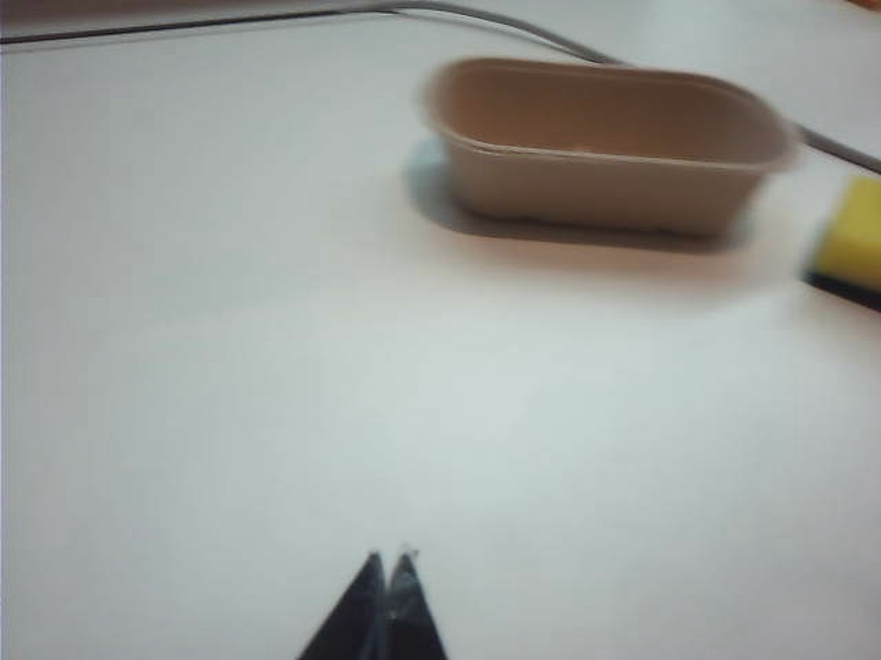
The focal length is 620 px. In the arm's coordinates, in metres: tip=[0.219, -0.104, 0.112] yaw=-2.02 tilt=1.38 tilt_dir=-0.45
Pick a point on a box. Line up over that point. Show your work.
Box: at (607, 143)
Where the gripper would land: below the picture
Error right in the picture ≈ 0.099 m
Error up in the picture ≈ 0.308 m
Picture right, in the arm's axes = (cos(yaw), sin(yaw)) = (cos(-2.02), sin(-2.02)) = (-0.434, -0.901)
Picture up, in the arm's axes = (-sin(yaw), cos(yaw)) = (0.901, -0.434)
Move = error right × picture right + error up × picture up = 0.099 × (-0.434, -0.901) + 0.308 × (0.901, -0.434) = (0.235, -0.223) m
Goal = tip + move = (0.219, -0.104) + (0.235, -0.223) = (0.454, -0.327) m
Distance to move = √(0.235² + (-0.223)²) = 0.324 m
Lined up before moving (within 0.02 m)? 0.324 ≥ 0.02, so no
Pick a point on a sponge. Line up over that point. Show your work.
Sponge: at (854, 237)
Where the gripper would land: below the picture
Error right in the picture ≈ 0.191 m
Error up in the picture ≈ 0.201 m
Picture right, in the arm's axes = (cos(yaw), sin(yaw)) = (cos(-2.02), sin(-2.02)) = (-0.434, -0.901)
Picture up, in the arm's axes = (-sin(yaw), cos(yaw)) = (0.901, -0.434)
Move = error right × picture right + error up × picture up = 0.191 × (-0.434, -0.901) + 0.201 × (0.901, -0.434) = (0.098, -0.259) m
Goal = tip + move = (0.219, -0.104) + (0.098, -0.259) = (0.317, -0.363) m
Distance to move = √(0.098² + (-0.259)²) = 0.277 m
Lined up before moving (within 0.02 m)? 0.277 ≥ 0.02, so no
